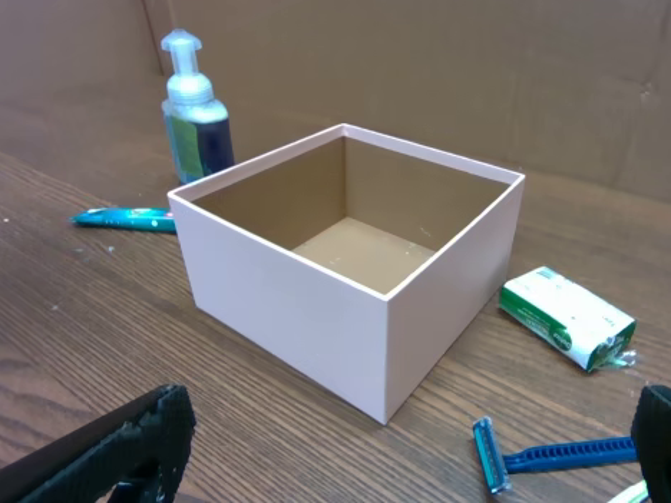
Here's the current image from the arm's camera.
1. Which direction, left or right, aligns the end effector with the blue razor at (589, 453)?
right
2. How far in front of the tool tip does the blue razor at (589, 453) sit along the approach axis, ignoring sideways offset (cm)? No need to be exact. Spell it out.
twelve centimetres
